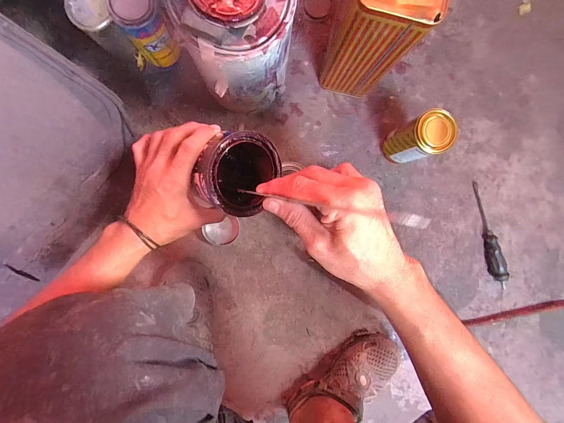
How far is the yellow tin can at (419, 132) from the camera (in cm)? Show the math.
Edges: (386, 159), (454, 120)
Actual size across the line of sight ~ 14.6 cm
Apparent size = sqrt((454 - 386)**2 + (159 - 120)**2) = 78 px
Focal length ~ 260 px
Depth = focal length * actual size / apparent size = 260 * 14.6 / 78 = 48.7 cm
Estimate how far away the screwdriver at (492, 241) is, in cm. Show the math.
Edges: (472, 181), (503, 289)
Actual size across the line of sight ~ 24.0 cm
Apparent size = sqrt((503 - 472)**2 + (289 - 181)**2) = 112 px
Depth = focal length * actual size / apparent size = 260 * 24.0 / 112 = 55.7 cm
